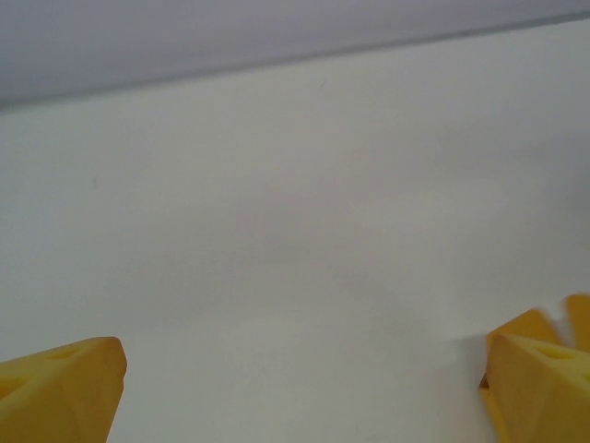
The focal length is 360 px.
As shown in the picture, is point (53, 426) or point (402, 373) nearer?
point (53, 426)

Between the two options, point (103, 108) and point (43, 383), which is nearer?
point (43, 383)

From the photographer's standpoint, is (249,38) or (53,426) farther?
(249,38)

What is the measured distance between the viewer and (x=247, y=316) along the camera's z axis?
1.048 ft

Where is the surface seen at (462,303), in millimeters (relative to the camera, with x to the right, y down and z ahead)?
(149, 71, 315)

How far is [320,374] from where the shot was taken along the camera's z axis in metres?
0.293

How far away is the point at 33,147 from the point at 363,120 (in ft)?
1.284

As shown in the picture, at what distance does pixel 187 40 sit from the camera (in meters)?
0.444

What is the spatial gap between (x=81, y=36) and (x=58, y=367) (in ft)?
1.526

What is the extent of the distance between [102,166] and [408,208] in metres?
0.336

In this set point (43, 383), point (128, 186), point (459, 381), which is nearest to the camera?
point (43, 383)

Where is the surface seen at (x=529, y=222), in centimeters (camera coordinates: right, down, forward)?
(23.2, 0.1, 35.1)

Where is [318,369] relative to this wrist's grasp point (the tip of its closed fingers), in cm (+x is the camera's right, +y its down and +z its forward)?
(2.0, 8.6, 20.2)

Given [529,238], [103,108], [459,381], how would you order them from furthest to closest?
[103,108]
[529,238]
[459,381]

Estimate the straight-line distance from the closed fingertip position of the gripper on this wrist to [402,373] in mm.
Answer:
232

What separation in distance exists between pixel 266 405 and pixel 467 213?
0.851ft

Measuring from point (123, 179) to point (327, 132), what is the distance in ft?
0.768

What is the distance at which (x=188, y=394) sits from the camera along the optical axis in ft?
0.951

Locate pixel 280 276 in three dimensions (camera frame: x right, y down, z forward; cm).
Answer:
(-1.1, 5.1, 33.7)

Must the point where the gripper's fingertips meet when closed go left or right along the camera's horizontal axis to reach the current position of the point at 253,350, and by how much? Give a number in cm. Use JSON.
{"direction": "left", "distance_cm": 3.4}

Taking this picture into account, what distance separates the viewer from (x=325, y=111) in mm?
435

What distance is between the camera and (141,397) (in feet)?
0.951

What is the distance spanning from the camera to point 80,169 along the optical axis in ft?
1.318

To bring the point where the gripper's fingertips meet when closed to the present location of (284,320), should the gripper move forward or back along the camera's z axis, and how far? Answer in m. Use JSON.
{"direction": "forward", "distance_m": 0.223}

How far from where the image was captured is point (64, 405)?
2.84 inches

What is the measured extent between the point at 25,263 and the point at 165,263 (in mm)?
139

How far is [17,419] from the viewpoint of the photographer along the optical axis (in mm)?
61
